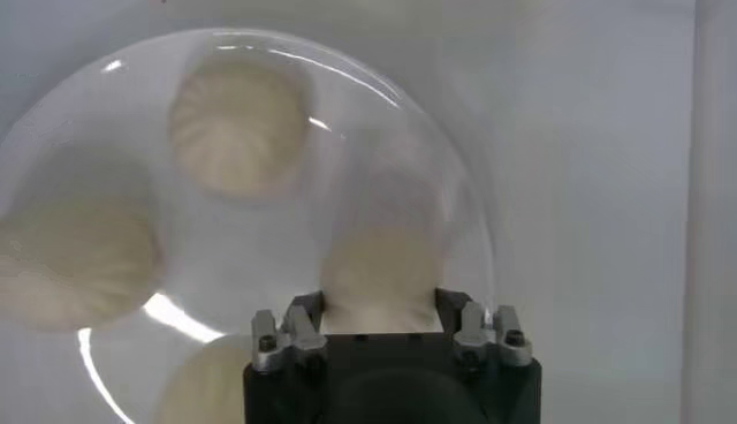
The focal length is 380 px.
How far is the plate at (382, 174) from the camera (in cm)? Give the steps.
Actual span ≈ 19.2 cm
Opposite edges: (146, 40), (247, 331)
Span in pixels = √((247 - 146)² + (331 - 40)²) = 308 px
Distance from the camera = focal length × actual span / span in pixels = 380 × 19.2 / 308 = 23.7 cm
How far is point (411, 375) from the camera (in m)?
0.142
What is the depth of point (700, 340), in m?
0.284
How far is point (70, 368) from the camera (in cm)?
23.2
